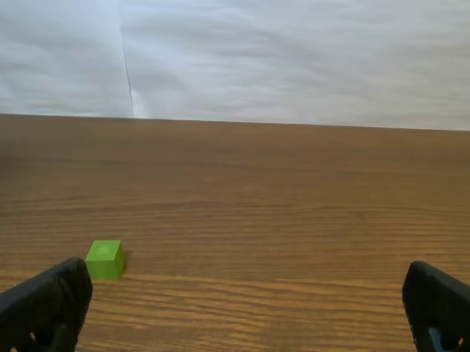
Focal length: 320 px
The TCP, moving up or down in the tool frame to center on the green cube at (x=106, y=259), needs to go 132 mm down.
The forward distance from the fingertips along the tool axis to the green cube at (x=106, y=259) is 150 mm.
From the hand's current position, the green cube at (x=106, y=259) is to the left.
